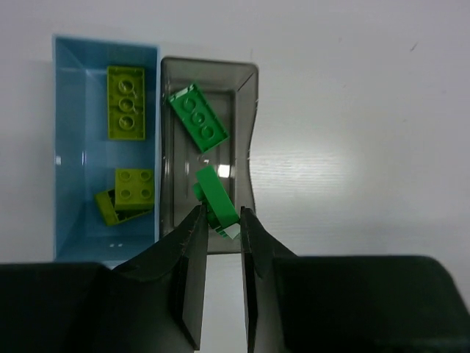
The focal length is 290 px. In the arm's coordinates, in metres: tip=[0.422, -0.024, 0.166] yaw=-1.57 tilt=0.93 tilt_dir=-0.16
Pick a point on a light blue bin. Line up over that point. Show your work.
Light blue bin: pixel (73, 110)
Going straight down, the gripper lands at: (224, 212)
Gap right in the image ~ -0.109 m
Gap up in the image ~ 0.079 m
Image right, in the arm's axes = (cos(yaw), sin(yaw)) = (cos(-1.57), sin(-1.57)) = (0.001, -1.000)
Image up, in the arm's axes = (-sin(yaw), cos(yaw)) = (1.000, 0.001)
Move = gap right * image right + gap up * image up = -0.109 * (0.001, -1.000) + 0.079 * (1.000, 0.001) = (0.079, 0.109) m
Goal = tip + move = (0.422, -0.024) + (0.079, 0.109) = (0.501, 0.085) m
Length of the move = sqrt(0.079**2 + 0.109**2) = 0.135 m
Lined up before moving (within 0.02 m)? 0.135 >= 0.02, so no
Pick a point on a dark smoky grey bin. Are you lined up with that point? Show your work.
Dark smoky grey bin: pixel (247, 110)
Going straight down, the gripper lands at: (224, 212)
Gap right in the image ~ 0.050 m
Gap up in the image ~ 0.096 m
Image right, in the arm's axes = (cos(yaw), sin(yaw)) = (cos(-1.57), sin(-1.57)) = (0.001, -1.000)
Image up, in the arm's axes = (-sin(yaw), cos(yaw)) = (1.000, 0.001)
Move = gap right * image right + gap up * image up = 0.050 * (0.001, -1.000) + 0.096 * (1.000, 0.001) = (0.096, -0.050) m
Goal = tip + move = (0.422, -0.024) + (0.096, -0.050) = (0.518, -0.074) m
Length of the move = sqrt(0.096**2 + (-0.050)**2) = 0.108 m
Lined up (within 0.02 m)? 0.108 >= 0.02, so no
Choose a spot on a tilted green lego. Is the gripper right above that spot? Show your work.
Tilted green lego: pixel (215, 193)
Going straight down, the gripper lands at: (224, 212)
Gap right in the image ~ -0.006 m
Gap up in the image ~ 0.010 m
Image right, in the arm's axes = (cos(yaw), sin(yaw)) = (cos(-1.57), sin(-1.57)) = (0.001, -1.000)
Image up, in the arm's axes = (-sin(yaw), cos(yaw)) = (1.000, 0.001)
Move = gap right * image right + gap up * image up = -0.006 * (0.001, -1.000) + 0.010 * (1.000, 0.001) = (0.010, 0.006) m
Goal = tip + move = (0.422, -0.024) + (0.010, 0.006) = (0.432, -0.018) m
Length of the move = sqrt(0.010**2 + 0.006**2) = 0.012 m
Lined up (within 0.02 m)? 0.012 < 0.02, so yes
